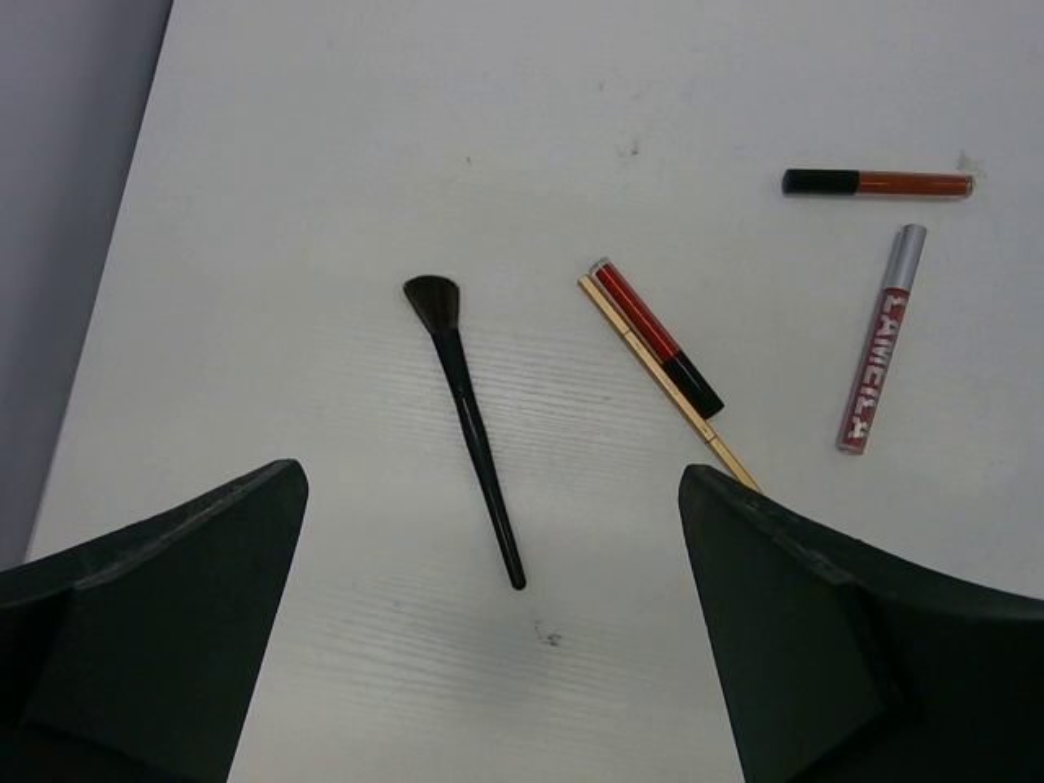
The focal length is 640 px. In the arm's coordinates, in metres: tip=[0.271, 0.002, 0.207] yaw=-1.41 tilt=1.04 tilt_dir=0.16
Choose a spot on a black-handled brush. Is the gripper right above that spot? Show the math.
Black-handled brush: at (433, 294)
Spot straight below the gripper: (500, 491)
Offset right in the image ≈ -0.038 m
Offset up in the image ≈ 0.105 m
Image right, in the arm's axes = (cos(yaw), sin(yaw)) = (cos(-1.41), sin(-1.41)) = (0.160, -0.987)
Image up, in the arm's axes = (-sin(yaw), cos(yaw)) = (0.987, 0.160)
Move = offset right × image right + offset up × image up = -0.038 × (0.160, -0.987) + 0.105 × (0.987, 0.160) = (0.098, 0.054) m
Target = tip + move = (0.271, 0.002) + (0.098, 0.054) = (0.369, 0.056) m
Distance to move = √(0.098² + 0.054²) = 0.112 m
Lined up (within 0.02 m)? 0.112 ≥ 0.02, so no
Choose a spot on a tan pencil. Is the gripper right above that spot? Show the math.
Tan pencil: at (617, 322)
Spot straight below the gripper: (500, 491)
Offset right in the image ≈ 0.063 m
Offset up in the image ≈ 0.092 m
Image right, in the arm's axes = (cos(yaw), sin(yaw)) = (cos(-1.41), sin(-1.41)) = (0.160, -0.987)
Image up, in the arm's axes = (-sin(yaw), cos(yaw)) = (0.987, 0.160)
Move = offset right × image right + offset up × image up = 0.063 × (0.160, -0.987) + 0.092 × (0.987, 0.160) = (0.101, -0.047) m
Target = tip + move = (0.271, 0.002) + (0.101, -0.047) = (0.372, -0.045) m
Distance to move = √(0.101² + (-0.047)²) = 0.111 m
Lined up (within 0.02 m)? 0.111 ≥ 0.02, so no
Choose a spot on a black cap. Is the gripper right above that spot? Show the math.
Black cap: at (800, 180)
Spot straight below the gripper: (500, 491)
Offset right in the image ≈ 0.164 m
Offset up in the image ≈ 0.172 m
Image right, in the arm's axes = (cos(yaw), sin(yaw)) = (cos(-1.41), sin(-1.41)) = (0.160, -0.987)
Image up, in the arm's axes = (-sin(yaw), cos(yaw)) = (0.987, 0.160)
Move = offset right × image right + offset up × image up = 0.164 × (0.160, -0.987) + 0.172 × (0.987, 0.160) = (0.196, -0.134) m
Target = tip + move = (0.271, 0.002) + (0.196, -0.134) = (0.467, -0.132) m
Distance to move = √(0.196² + (-0.134)²) = 0.237 m
Lined up (within 0.02 m)? 0.237 ≥ 0.02, so no
